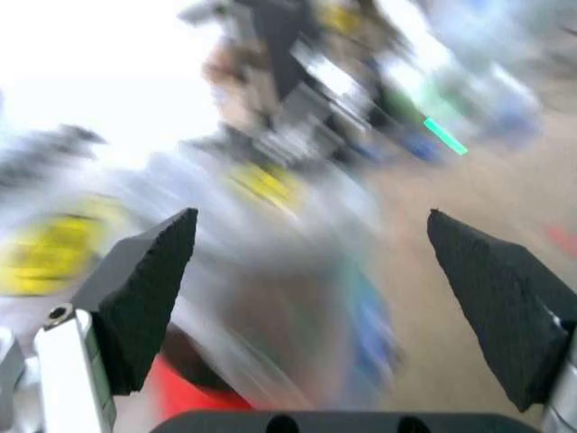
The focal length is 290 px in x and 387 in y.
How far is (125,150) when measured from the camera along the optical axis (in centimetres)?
42.4

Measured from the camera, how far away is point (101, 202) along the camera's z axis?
0.40 meters

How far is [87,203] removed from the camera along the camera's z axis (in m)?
0.39
